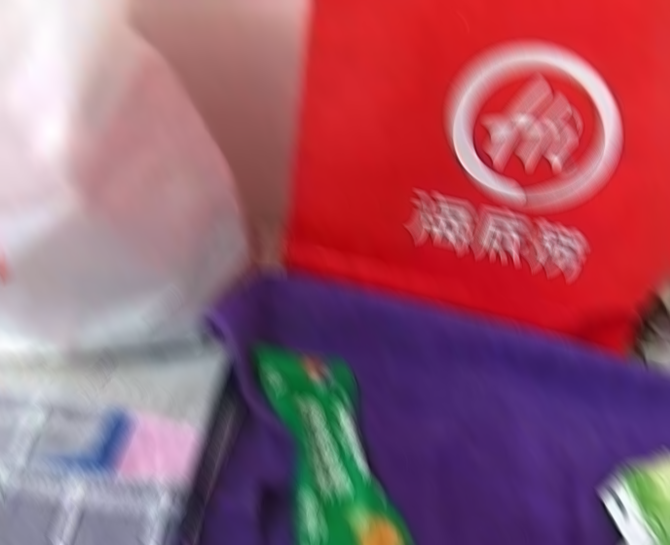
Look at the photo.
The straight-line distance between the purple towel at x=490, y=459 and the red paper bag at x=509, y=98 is 0.185 meters.
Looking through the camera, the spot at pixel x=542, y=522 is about 0.274 meters away.
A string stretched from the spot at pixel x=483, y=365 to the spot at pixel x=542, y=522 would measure 0.099 meters.
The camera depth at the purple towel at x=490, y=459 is 0.300 meters.
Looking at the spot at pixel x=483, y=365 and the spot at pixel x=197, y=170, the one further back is the spot at pixel x=483, y=365.
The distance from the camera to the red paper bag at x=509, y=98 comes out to 0.272 meters.
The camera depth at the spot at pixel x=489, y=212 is 0.310 meters.
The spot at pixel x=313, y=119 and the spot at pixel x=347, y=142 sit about 0.020 meters from each other.
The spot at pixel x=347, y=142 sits 0.299 meters from the camera.
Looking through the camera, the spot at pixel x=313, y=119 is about 0.294 meters away.
